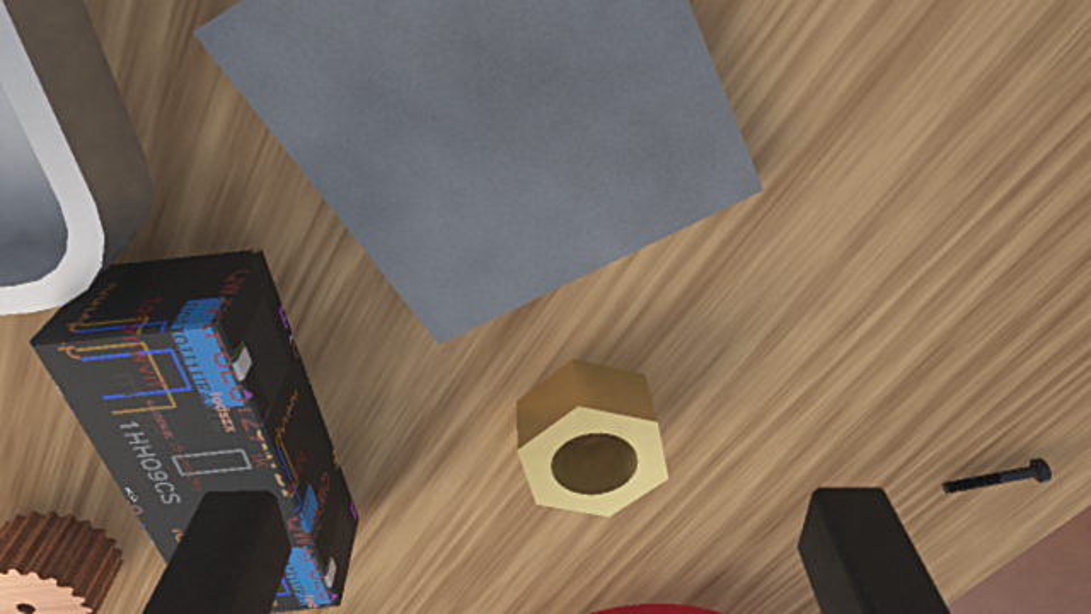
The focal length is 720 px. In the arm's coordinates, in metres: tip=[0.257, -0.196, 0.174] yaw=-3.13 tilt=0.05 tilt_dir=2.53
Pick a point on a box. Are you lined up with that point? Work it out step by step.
Box: at (205, 405)
Where the gripper would land: (532, 289)
Gap right in the picture: about -0.076 m
Gap up in the picture: about -0.008 m
Picture right, in the arm's axes = (cos(yaw), sin(yaw)) = (cos(-3.13), sin(-3.13)) = (-1.000, -0.012)
Picture up, in the arm's axes = (-sin(yaw), cos(yaw)) = (0.012, -1.000)
Move = gap right * picture right + gap up * picture up = -0.076 * (-1.000, -0.012) + (-0.008) * (0.012, -1.000) = (0.076, 0.009) m
Goal = tip + move = (0.257, -0.196) + (0.076, 0.009) = (0.333, -0.187) m
Length of the move = sqrt(0.076^2 + 0.009^2) = 0.077 m
Lined up (within 0.02 m)? 0.077 >= 0.02, so no
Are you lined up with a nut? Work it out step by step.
Nut: at (590, 464)
Where the gripper would land: (532, 289)
Gap right in the picture: about 0.016 m
Gap up in the picture: about -0.057 m
Picture right, in the arm's axes = (cos(yaw), sin(yaw)) = (cos(-3.13), sin(-3.13)) = (-1.000, -0.012)
Picture up, in the arm's axes = (-sin(yaw), cos(yaw)) = (0.012, -1.000)
Move = gap right * picture right + gap up * picture up = 0.016 * (-1.000, -0.012) + (-0.057) * (0.012, -1.000) = (-0.017, 0.057) m
Goal = tip + move = (0.257, -0.196) + (-0.017, 0.057) = (0.240, -0.139) m
Length of the move = sqrt((-0.017)^2 + 0.057^2) = 0.059 m
Lined up (within 0.02 m)? 0.059 >= 0.02, so no
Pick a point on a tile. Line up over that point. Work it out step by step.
Tile: at (491, 133)
Where the gripper would land: (532, 289)
Gap right in the picture: about -0.009 m
Gap up in the picture: about 0.044 m
Picture right, in the arm's axes = (cos(yaw), sin(yaw)) = (cos(-3.13), sin(-3.13)) = (-1.000, -0.012)
Picture up, in the arm's axes = (-sin(yaw), cos(yaw)) = (0.012, -1.000)
Move = gap right * picture right + gap up * picture up = -0.009 * (-1.000, -0.012) + 0.044 * (0.012, -1.000) = (0.010, -0.044) m
Goal = tip + move = (0.257, -0.196) + (0.010, -0.044) = (0.267, -0.240) m
Length of the move = sqrt(0.010^2 + (-0.044)^2) = 0.045 m
Lined up to begin with (within 0.02 m)? 0.045 >= 0.02, so no
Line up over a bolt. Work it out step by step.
Bolt: at (1001, 476)
Where the gripper would land: (532, 289)
Gap right in the picture: about 0.150 m
Gap up in the picture: about -0.074 m
Picture right, in the arm's axes = (cos(yaw), sin(yaw)) = (cos(-3.13), sin(-3.13)) = (-1.000, -0.012)
Picture up, in the arm's axes = (-sin(yaw), cos(yaw)) = (0.012, -1.000)
Move = gap right * picture right + gap up * picture up = 0.150 * (-1.000, -0.012) + (-0.074) * (0.012, -1.000) = (-0.151, 0.072) m
Goal = tip + move = (0.257, -0.196) + (-0.151, 0.072) = (0.106, -0.124) m
Length of the move = sqrt((-0.151)^2 + 0.072^2) = 0.167 m
Lined up to begin with (within 0.02 m)? 0.167 >= 0.02, so no
